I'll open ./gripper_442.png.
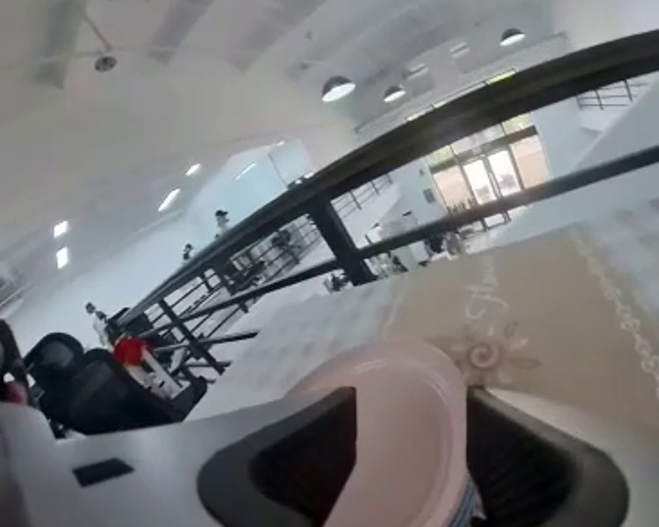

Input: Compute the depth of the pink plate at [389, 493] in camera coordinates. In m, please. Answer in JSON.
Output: {"value_m": 0.184}
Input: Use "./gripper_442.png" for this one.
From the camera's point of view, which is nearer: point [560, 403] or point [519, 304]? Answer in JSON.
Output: {"value": "point [560, 403]"}
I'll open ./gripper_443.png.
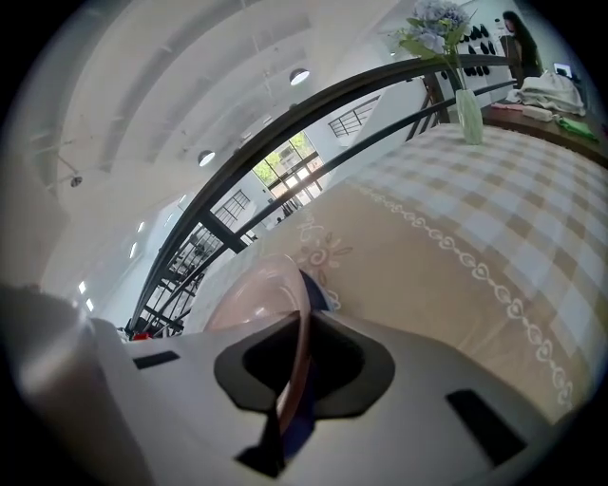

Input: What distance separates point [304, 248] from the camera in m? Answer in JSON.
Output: {"value_m": 0.292}
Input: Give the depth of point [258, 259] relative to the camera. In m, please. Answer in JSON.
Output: {"value_m": 0.382}
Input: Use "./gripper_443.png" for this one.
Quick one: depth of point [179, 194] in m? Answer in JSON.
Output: {"value_m": 3.376}
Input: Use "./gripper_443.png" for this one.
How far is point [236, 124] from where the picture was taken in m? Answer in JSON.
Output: {"value_m": 4.091}
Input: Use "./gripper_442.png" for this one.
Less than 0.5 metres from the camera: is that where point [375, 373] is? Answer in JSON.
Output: {"value": true}
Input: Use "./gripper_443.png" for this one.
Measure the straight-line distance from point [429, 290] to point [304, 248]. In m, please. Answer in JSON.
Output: {"value_m": 0.222}
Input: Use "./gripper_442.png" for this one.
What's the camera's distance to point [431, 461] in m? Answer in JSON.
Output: {"value_m": 0.183}
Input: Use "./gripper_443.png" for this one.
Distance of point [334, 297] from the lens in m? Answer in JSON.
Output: {"value_m": 0.177}
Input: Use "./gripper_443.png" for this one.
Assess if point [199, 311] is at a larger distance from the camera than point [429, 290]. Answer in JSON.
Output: {"value": true}
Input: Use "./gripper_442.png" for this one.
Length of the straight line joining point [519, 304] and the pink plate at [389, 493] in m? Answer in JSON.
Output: {"value_m": 0.254}
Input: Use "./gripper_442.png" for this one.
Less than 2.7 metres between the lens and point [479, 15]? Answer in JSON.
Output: {"value": false}
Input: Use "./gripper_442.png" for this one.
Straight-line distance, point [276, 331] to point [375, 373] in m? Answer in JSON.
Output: {"value_m": 0.422}
